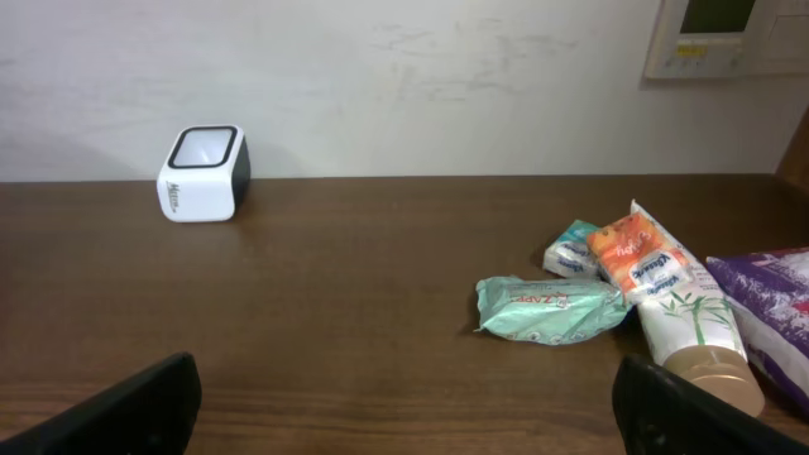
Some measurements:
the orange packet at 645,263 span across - 52 millimetres
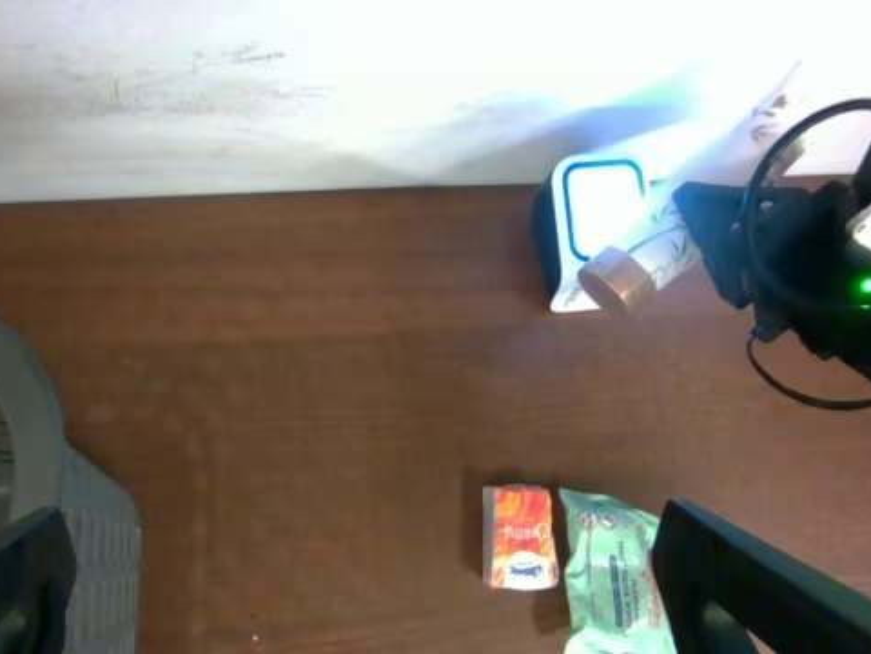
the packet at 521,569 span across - 53 millimetres
